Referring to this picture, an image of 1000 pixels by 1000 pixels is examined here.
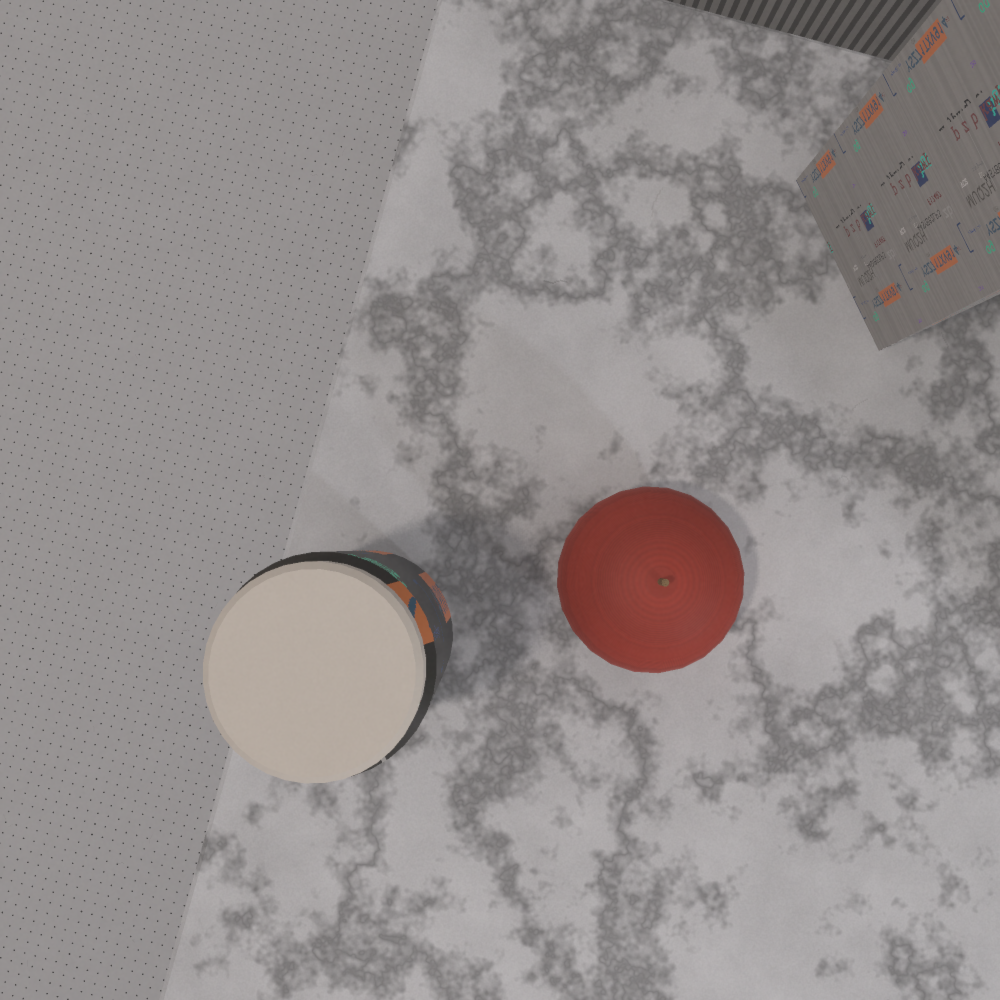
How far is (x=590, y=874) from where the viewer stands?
0.46 metres

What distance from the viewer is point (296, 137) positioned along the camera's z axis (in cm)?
116.7

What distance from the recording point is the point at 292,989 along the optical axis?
460 mm

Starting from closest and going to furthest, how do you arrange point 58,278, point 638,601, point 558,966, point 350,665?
point 350,665
point 638,601
point 558,966
point 58,278

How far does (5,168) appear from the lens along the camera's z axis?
116.6 cm

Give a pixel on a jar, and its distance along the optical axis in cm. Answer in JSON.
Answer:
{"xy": [327, 663], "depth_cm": 32.0}

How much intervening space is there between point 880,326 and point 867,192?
0.06 metres

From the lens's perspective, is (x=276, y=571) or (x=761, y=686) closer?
(x=276, y=571)

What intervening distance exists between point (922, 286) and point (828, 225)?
66 millimetres

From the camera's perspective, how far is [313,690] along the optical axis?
1.049 ft

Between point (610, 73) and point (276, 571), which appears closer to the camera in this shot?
point (276, 571)

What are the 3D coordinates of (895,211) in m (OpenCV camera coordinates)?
(0.132, -0.096, 0.399)

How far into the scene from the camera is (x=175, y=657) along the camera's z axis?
1.15 metres

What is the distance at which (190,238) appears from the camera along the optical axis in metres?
1.16

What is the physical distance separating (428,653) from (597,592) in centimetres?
9.1

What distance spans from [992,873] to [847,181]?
26.8 cm

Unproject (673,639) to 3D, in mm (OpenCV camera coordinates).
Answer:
(59, 48, 409)

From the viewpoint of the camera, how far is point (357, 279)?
1.16 m
